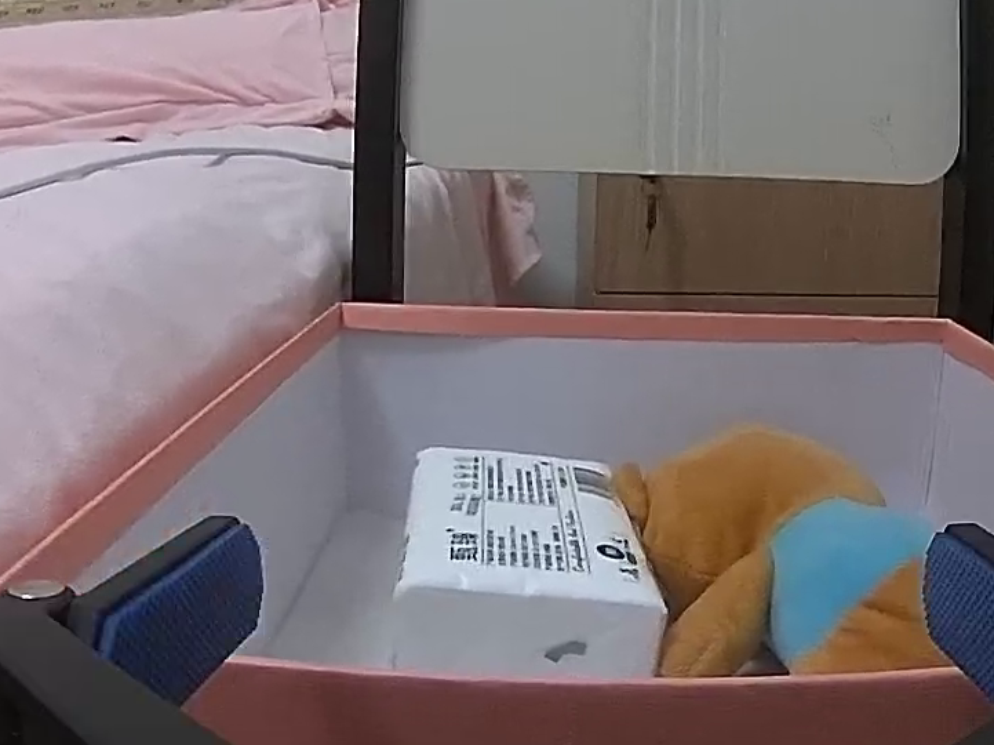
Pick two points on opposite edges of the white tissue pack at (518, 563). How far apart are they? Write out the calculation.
True span ≈ 8.4 cm
Edges: (402, 559), (650, 569)
Span in pixels = √((650 - 402)² + (569 - 559)²) = 248 px
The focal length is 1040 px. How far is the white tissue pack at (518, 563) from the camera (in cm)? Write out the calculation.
Depth = focal length × true span / span in pixels = 1040 × 8.4 / 248 = 35.2 cm
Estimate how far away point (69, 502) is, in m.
0.24
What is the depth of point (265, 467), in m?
0.37
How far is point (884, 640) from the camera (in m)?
0.29
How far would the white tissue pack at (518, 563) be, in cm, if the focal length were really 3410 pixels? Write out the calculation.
Depth = focal length × true span / span in pixels = 3410 × 8.4 / 248 = 115.5 cm
